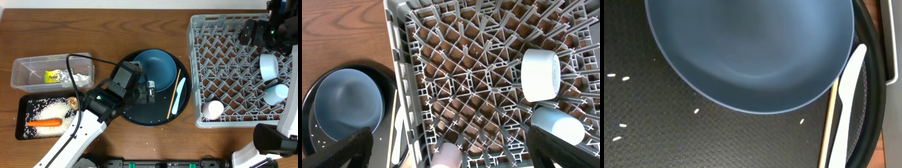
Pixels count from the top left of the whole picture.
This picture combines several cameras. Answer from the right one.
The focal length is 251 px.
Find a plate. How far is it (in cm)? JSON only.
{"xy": [748, 41], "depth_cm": 28.0}
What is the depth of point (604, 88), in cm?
23.1
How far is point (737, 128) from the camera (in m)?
0.275
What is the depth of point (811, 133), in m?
0.304
